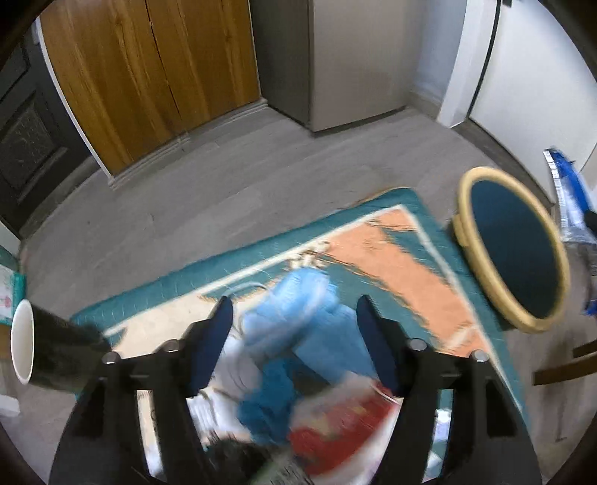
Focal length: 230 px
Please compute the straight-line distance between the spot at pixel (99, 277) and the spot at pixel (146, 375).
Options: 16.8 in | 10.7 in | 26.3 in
26.3 in
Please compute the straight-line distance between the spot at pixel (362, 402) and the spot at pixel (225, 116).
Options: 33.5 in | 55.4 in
33.5 in
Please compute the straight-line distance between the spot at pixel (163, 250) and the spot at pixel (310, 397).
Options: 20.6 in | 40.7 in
20.6 in
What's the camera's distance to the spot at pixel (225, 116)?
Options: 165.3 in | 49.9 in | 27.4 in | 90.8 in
27.4 in
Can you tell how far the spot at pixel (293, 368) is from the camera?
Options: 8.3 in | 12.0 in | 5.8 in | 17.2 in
5.8 in
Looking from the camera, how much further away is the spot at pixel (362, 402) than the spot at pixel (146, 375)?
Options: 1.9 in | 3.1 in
3.1 in
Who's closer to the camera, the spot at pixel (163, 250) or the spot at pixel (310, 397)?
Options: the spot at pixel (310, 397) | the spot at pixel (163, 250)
the spot at pixel (310, 397)
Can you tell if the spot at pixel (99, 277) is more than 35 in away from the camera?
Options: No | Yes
No
